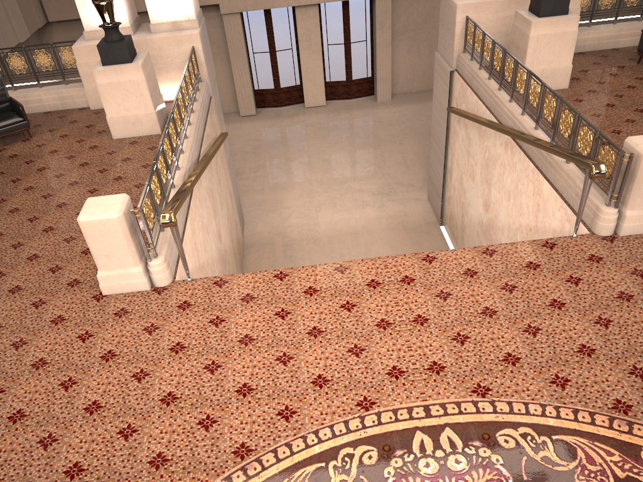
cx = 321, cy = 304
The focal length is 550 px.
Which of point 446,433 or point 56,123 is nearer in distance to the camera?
point 446,433

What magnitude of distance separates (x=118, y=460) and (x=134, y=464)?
0.12 metres

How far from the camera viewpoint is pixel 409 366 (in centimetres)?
417

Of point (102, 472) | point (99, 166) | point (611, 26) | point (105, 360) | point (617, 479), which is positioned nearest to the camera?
point (617, 479)

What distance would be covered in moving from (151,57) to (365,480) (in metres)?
7.65

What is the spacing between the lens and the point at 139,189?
671 cm

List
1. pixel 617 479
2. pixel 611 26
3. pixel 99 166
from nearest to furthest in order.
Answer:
pixel 617 479 < pixel 99 166 < pixel 611 26

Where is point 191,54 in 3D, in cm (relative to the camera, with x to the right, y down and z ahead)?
(-192, -369, 815)

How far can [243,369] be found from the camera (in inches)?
169

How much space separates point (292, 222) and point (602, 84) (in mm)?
6012

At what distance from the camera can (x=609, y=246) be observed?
201 inches

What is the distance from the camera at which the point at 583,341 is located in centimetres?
423

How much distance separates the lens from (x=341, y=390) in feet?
13.3

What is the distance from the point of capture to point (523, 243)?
524 cm

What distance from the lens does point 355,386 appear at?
4069mm

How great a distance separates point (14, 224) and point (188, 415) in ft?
12.6

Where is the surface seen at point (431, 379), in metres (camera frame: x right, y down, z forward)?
(0.80, 0.55, 4.06)

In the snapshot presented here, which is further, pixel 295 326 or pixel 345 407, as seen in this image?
pixel 295 326

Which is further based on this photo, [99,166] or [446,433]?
[99,166]

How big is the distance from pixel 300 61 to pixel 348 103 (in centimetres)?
183

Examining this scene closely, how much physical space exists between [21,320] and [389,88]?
44.1ft

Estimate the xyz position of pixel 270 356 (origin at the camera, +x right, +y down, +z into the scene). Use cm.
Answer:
(-40, 41, 438)

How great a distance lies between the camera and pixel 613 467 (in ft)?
11.2
